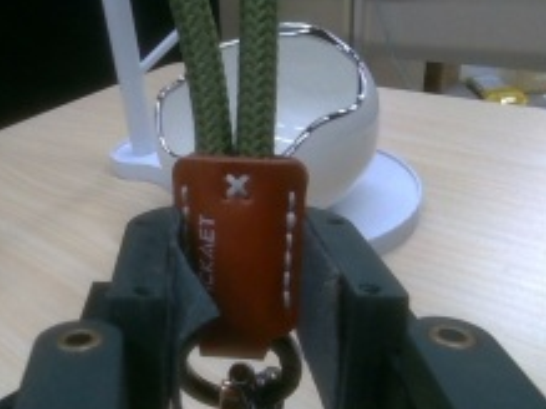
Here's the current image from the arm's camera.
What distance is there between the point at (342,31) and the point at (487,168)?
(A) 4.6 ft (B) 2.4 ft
(A)
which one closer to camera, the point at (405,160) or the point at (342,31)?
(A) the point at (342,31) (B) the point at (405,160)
(B)
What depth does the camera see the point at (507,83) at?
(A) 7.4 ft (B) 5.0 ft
(A)
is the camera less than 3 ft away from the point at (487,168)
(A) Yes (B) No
(A)
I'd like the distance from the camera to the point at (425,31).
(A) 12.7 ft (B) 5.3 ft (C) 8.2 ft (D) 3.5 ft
(B)
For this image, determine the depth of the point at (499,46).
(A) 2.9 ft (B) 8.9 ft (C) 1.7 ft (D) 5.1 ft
(D)
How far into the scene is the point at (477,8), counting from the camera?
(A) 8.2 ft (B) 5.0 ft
(B)
